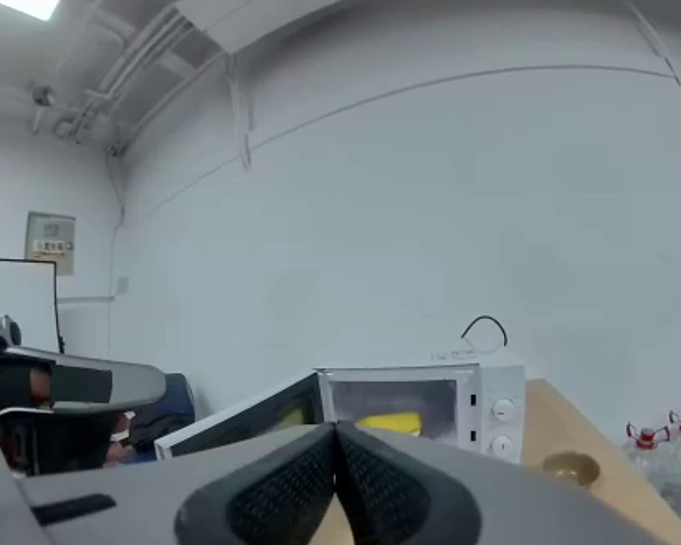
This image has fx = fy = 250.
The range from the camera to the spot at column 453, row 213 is 0.904 metres.
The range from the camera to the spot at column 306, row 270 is 1.119 metres.
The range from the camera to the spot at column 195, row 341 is 1.385 metres.
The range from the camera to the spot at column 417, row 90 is 0.986 metres.
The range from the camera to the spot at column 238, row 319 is 1.253 metres.
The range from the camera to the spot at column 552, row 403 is 0.546 metres.
